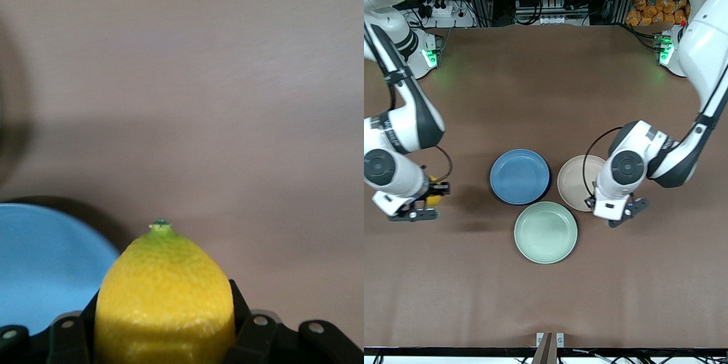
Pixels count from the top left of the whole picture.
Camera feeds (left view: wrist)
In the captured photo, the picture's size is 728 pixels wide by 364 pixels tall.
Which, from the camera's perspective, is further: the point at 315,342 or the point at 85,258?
the point at 85,258

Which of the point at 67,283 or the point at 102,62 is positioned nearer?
the point at 102,62

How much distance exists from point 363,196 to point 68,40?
0.28m

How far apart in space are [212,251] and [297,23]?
0.20 metres

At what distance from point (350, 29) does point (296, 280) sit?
22.3cm

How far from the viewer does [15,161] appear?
0.820 feet

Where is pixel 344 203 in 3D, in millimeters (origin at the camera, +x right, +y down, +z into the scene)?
(147, 20, 261)

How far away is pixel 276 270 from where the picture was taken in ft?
0.92

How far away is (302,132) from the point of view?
0.24 meters

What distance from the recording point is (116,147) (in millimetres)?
247

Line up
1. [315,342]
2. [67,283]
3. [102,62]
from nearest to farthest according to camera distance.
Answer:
[315,342], [102,62], [67,283]

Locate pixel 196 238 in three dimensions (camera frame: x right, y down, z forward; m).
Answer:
(0.013, 0.052, 0.270)

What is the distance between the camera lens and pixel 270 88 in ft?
0.77

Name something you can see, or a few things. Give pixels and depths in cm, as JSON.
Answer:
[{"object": "yellow lemon", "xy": [165, 293], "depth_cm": 10.4}]

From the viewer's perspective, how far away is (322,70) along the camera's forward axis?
23.0 centimetres

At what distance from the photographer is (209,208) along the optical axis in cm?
26.2

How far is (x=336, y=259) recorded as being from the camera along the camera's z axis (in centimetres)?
27.6

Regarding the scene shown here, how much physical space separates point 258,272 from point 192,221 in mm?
83
